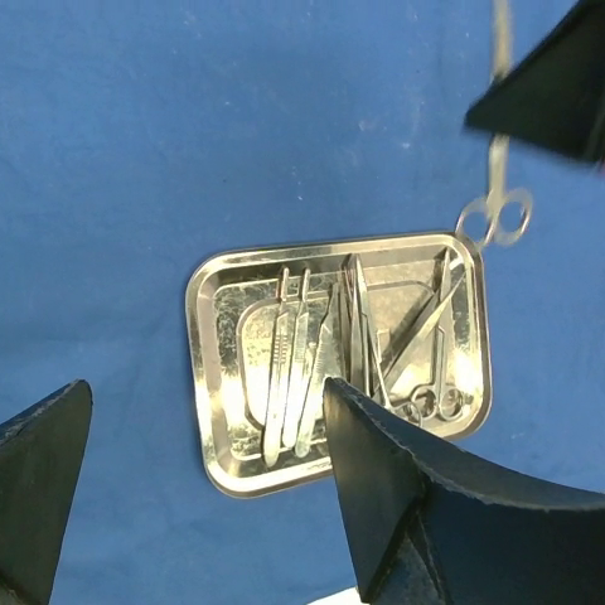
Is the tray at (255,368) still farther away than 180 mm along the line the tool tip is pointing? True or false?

false

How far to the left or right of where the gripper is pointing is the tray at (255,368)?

Roughly 0.023 m to the right.

